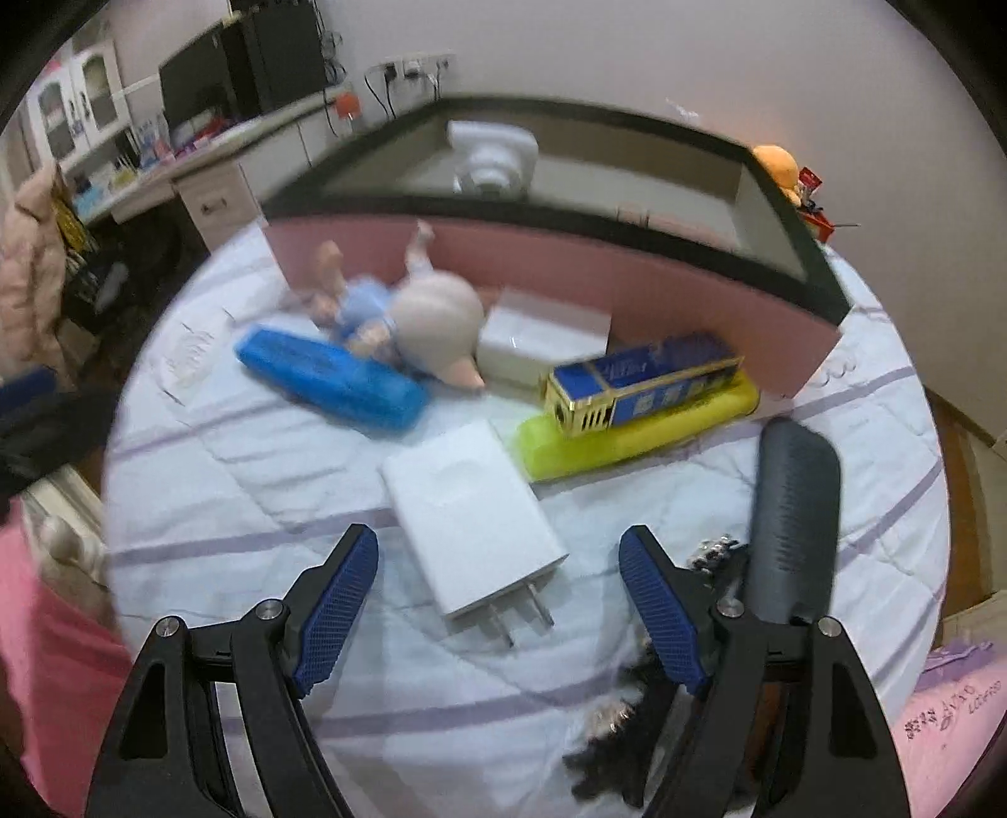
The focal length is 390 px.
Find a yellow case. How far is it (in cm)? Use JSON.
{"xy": [636, 438], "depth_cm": 12.7}
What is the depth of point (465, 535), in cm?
10.3
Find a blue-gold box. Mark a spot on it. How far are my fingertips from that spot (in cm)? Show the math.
Where the fingertips would meet: at (499, 538), depth ≈ 12.9 cm
Blue-gold box: at (642, 394), depth ≈ 11.6 cm
Ahead = object depth - fingertip depth = 11.6 - 12.9 = -1.3 cm
Right of the fingertips ≈ 4.5 cm
Down from the fingertips ≈ -4.8 cm
Straight-line distance = √(ahead² + right² + down²) = √((-1.3)² + 4.5² + (-4.8)²) = 6.7 cm
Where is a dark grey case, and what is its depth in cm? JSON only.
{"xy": [793, 523], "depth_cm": 10.4}
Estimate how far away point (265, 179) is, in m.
0.720
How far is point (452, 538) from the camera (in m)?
0.102
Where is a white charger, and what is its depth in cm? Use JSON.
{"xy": [472, 523], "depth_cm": 10.4}
